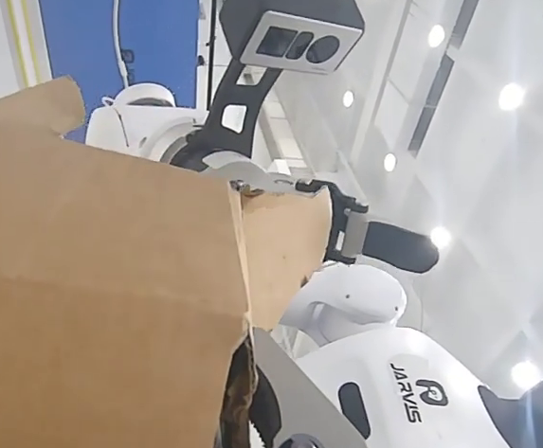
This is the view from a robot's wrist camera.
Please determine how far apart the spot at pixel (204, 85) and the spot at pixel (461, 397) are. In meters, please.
That's roughly 3.10 metres.

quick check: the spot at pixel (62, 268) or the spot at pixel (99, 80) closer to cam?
The spot at pixel (62, 268), it seems.

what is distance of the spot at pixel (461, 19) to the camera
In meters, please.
Its depth is about 5.51 metres.

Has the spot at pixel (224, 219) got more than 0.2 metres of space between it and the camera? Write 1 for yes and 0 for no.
0

